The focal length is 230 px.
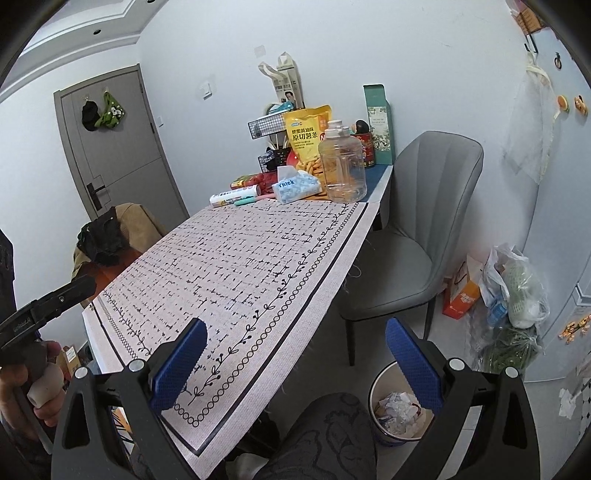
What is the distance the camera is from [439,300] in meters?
1.061

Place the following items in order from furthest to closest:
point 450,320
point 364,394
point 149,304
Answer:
point 450,320 > point 364,394 > point 149,304

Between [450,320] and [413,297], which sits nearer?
[413,297]

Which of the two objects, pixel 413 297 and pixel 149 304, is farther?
pixel 413 297

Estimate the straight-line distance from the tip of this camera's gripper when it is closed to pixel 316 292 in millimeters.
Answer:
238

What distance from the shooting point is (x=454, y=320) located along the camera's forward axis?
0.938 m

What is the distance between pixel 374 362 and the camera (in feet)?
2.990

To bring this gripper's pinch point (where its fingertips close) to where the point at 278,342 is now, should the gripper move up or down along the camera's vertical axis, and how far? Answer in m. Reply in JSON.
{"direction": "down", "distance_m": 0.087}

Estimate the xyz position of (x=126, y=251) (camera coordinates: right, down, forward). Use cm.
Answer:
(-74.4, -1.0, 79.7)

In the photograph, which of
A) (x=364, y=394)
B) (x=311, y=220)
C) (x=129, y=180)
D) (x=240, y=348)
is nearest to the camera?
(x=240, y=348)

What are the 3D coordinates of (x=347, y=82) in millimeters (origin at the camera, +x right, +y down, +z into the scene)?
(224, -742, 759)

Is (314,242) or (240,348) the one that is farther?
(314,242)

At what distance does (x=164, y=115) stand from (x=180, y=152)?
386mm

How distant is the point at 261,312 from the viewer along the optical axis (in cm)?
35.0

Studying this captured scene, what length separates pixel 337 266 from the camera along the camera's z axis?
404mm

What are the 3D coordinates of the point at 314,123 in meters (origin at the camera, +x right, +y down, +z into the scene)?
(0.065, -0.454, 0.700)

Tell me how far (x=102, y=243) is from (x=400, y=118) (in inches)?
54.59

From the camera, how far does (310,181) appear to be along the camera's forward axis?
2.246 feet

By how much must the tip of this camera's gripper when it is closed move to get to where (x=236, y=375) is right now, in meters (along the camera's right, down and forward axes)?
(-0.079, 0.126, 0.134)

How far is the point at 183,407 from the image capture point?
0.740 ft

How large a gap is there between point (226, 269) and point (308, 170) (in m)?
0.501

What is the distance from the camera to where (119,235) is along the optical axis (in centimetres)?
78.5

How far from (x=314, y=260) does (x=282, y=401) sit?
786 millimetres

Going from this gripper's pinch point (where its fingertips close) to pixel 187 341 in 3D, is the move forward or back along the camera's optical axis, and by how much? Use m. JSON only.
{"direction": "back", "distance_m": 0.043}

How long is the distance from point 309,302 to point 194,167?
168.6 cm

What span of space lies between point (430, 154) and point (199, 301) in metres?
0.870

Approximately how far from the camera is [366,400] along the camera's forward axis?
0.775 metres
